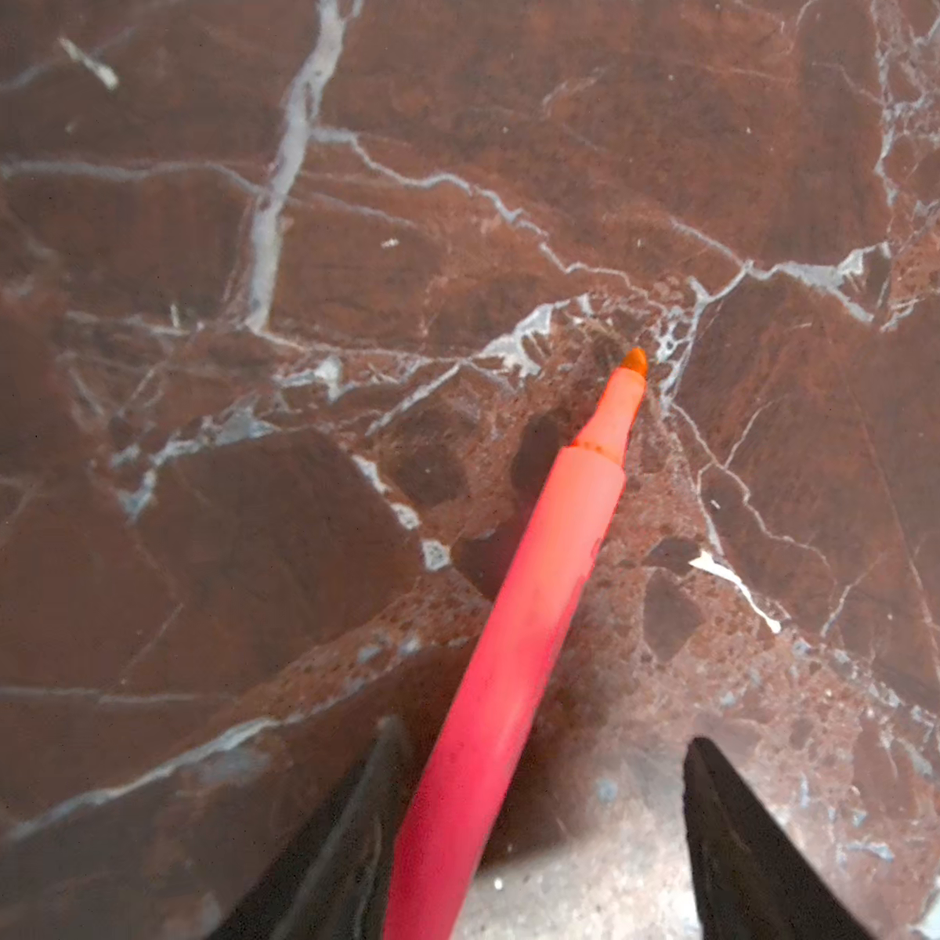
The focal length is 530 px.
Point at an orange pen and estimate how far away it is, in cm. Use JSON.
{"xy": [474, 758], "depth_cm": 9.0}
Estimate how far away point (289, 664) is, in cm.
10.0
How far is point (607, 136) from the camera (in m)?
0.128
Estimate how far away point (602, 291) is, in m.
0.123
